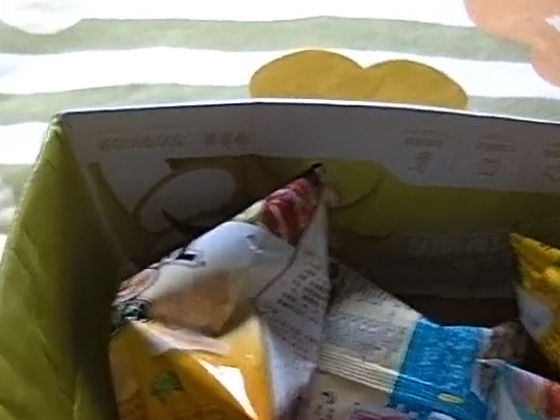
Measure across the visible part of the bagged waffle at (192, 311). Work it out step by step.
Real size ≈ 8.6 cm
Opposite edges: (113, 313), (326, 309)
Apparent size = √((326 − 113)² + (313 − 309)²) = 213 px
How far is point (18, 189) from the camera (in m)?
0.61
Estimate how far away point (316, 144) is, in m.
0.28
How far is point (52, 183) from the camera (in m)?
0.25
